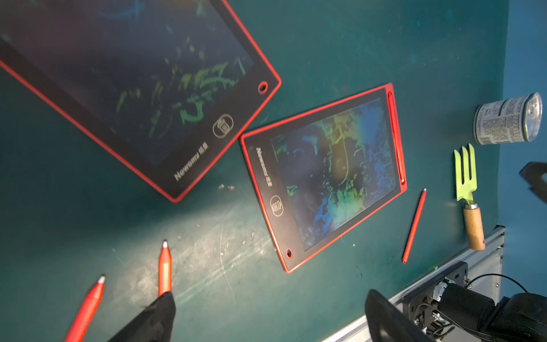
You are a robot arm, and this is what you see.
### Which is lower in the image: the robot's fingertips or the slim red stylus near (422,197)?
the robot's fingertips

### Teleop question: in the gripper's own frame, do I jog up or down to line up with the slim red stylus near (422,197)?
down

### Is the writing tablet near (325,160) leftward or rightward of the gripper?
right

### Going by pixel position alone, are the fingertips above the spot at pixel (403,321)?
yes

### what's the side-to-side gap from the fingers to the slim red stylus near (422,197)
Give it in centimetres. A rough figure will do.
24cm to the right

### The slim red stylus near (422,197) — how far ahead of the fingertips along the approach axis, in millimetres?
198mm

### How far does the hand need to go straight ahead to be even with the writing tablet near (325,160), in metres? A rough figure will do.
0.14m

